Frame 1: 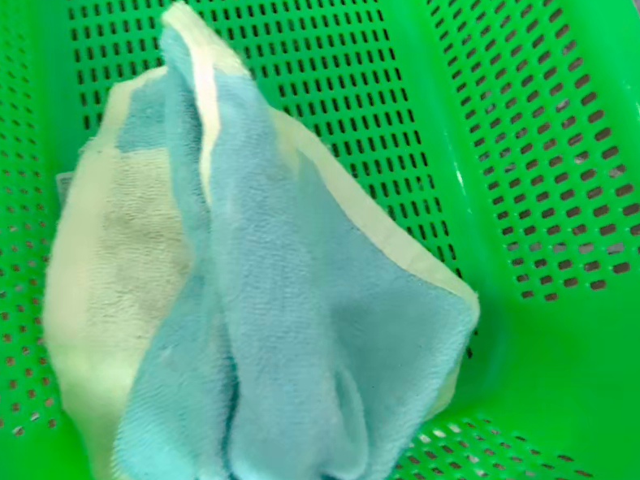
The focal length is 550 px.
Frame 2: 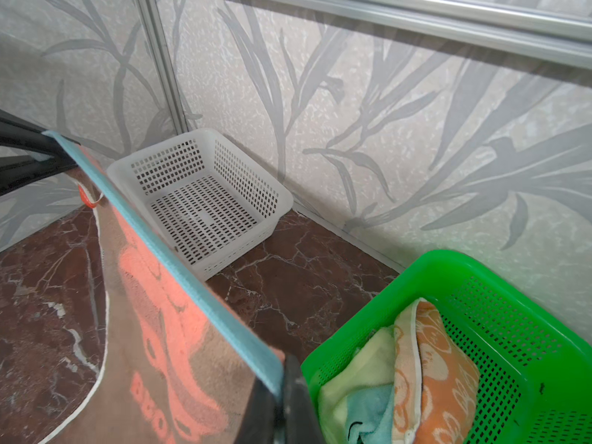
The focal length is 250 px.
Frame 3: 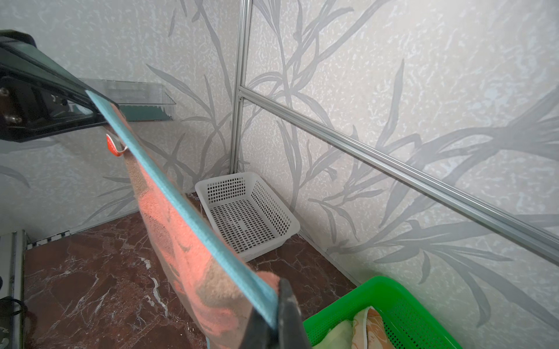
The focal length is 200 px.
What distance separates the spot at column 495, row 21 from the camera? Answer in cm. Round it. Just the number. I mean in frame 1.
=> 26
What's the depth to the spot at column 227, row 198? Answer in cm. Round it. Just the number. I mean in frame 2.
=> 61
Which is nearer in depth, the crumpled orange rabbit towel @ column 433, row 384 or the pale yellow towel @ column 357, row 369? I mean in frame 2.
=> crumpled orange rabbit towel
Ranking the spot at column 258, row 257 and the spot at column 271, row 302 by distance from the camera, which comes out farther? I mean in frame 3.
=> spot at column 258, row 257
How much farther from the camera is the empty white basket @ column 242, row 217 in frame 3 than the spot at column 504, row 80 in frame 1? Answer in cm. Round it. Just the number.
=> 52
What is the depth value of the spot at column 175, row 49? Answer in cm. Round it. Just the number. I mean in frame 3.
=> 64
